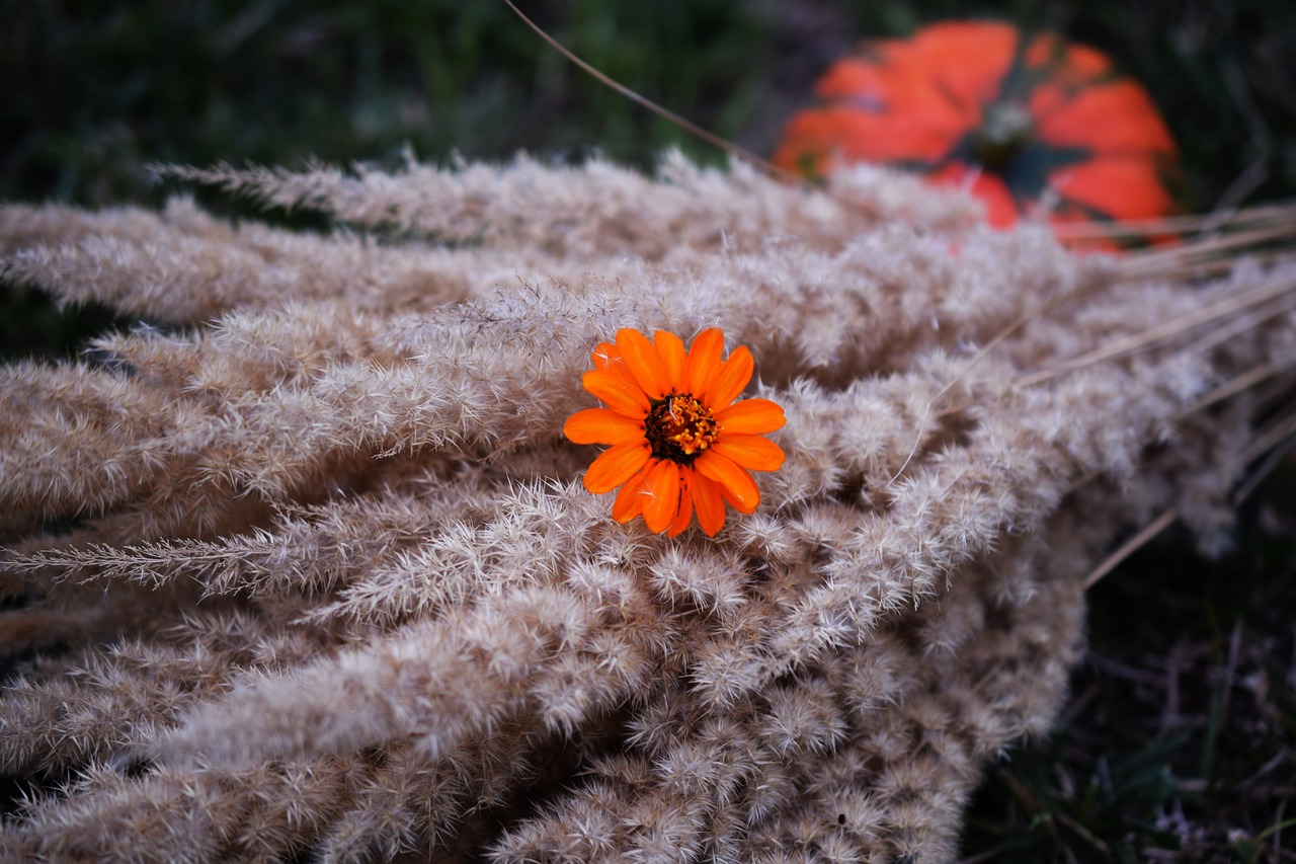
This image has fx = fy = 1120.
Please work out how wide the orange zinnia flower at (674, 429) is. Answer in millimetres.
roughly 50 millimetres
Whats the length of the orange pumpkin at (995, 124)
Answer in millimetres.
roughly 143 millimetres
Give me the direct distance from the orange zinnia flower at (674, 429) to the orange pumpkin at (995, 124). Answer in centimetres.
roughly 23.4 centimetres
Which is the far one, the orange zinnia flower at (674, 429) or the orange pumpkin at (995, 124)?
the orange pumpkin
